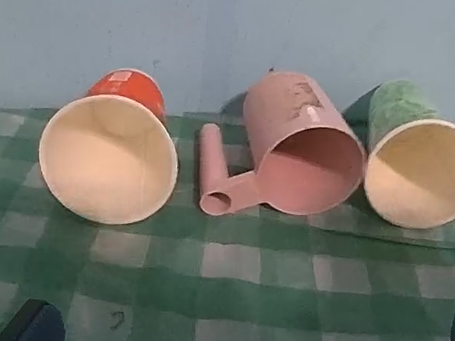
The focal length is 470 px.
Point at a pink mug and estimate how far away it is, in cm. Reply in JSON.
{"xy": [306, 152], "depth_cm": 34.8}
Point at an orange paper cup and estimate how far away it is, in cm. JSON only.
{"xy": [107, 156], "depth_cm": 32.1}
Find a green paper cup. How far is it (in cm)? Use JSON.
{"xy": [425, 165], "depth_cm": 35.2}
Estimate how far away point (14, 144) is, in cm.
34.7
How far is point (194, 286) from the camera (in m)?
0.265
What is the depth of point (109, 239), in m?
0.284
